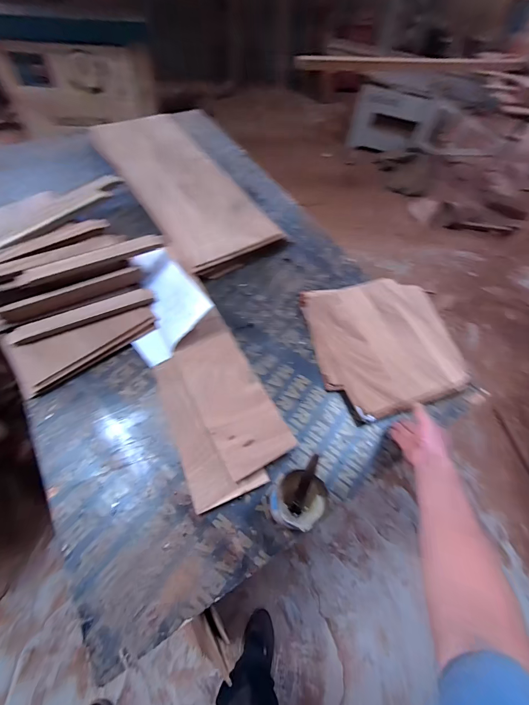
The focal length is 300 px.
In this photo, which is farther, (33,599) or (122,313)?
(33,599)

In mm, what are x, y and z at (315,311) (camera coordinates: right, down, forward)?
(128, -102, 746)

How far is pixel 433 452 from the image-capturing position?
1.594 ft

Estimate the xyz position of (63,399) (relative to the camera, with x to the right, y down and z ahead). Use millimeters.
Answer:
(-419, 98, 620)

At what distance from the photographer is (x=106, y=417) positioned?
61.7cm

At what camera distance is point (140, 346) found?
0.690m

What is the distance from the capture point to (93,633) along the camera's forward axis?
1.431 feet

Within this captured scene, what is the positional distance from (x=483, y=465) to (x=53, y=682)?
1.762 metres

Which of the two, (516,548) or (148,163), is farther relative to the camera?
(516,548)

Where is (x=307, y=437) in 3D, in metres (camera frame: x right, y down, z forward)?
(0.090, 0.177, 0.620)

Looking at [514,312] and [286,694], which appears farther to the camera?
[514,312]

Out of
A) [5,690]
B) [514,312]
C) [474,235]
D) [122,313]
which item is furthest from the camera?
[474,235]

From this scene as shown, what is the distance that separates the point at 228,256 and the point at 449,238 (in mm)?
2070

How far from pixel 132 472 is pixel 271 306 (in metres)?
0.496

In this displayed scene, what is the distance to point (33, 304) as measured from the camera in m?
0.653

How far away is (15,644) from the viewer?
925mm

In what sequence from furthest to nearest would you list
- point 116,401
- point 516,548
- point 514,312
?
1. point 514,312
2. point 516,548
3. point 116,401

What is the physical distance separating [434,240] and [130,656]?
2612 mm

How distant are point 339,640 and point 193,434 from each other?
3.333 ft

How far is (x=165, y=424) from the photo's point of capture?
0.610 m

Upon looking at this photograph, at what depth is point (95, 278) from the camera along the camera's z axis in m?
0.713

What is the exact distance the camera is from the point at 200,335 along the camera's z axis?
700mm

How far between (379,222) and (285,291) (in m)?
1.788
